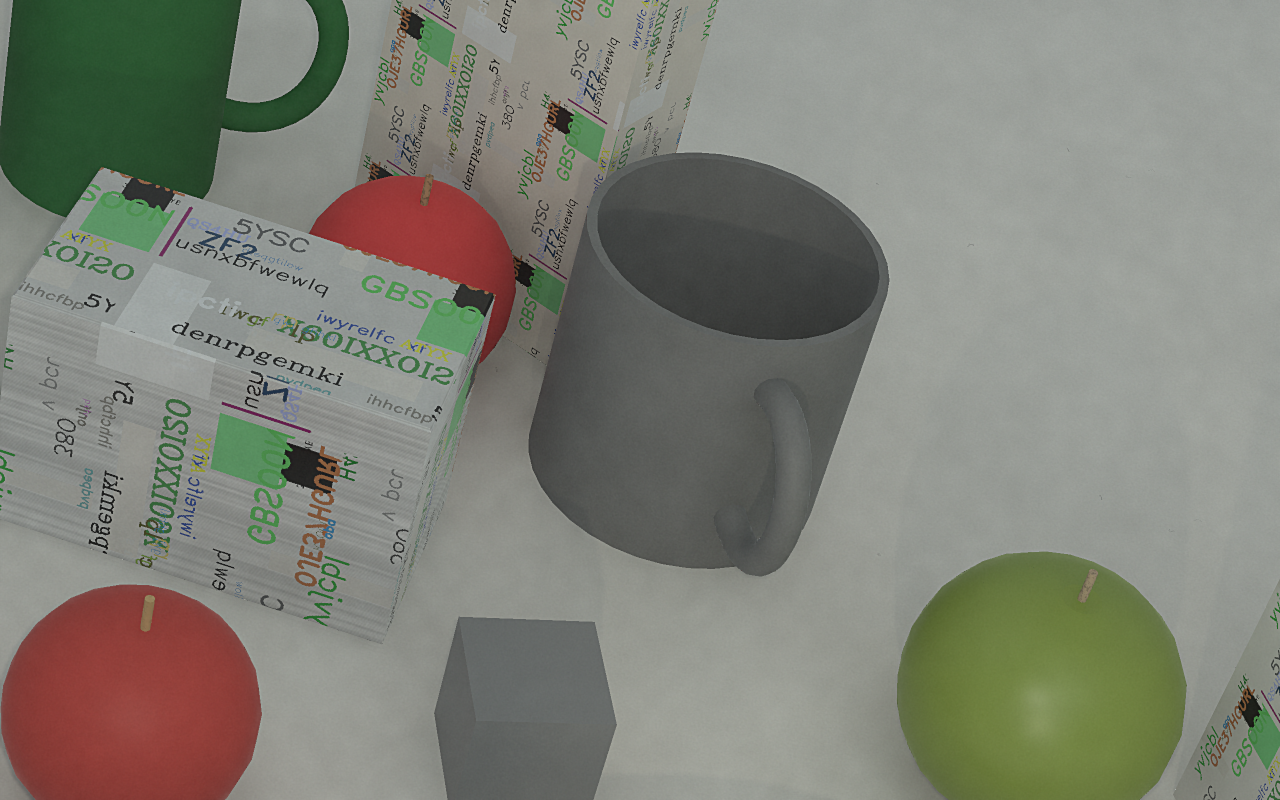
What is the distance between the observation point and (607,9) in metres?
0.859

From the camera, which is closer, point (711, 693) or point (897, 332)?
point (711, 693)

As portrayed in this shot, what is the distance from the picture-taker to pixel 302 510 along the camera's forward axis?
0.802 meters

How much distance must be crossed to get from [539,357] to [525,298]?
20mm

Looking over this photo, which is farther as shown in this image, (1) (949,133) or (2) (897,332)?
(1) (949,133)

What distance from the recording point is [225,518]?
81.0cm

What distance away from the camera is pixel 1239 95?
116.1cm

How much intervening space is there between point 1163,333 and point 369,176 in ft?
0.932

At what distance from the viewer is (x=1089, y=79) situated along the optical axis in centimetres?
114.5

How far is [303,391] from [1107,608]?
22.3 cm

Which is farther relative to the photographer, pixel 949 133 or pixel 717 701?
pixel 949 133

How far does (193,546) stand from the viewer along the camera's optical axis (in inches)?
32.26

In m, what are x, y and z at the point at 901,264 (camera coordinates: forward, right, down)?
(1.023, 0.091, -0.047)

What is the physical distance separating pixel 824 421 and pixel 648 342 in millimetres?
63

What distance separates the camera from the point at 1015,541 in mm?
922

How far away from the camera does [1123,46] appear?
1.170 m

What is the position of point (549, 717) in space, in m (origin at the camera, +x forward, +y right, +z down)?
(0.767, -0.024, 0.083)

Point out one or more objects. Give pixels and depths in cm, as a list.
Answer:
- box (236, 402): 78.5 cm
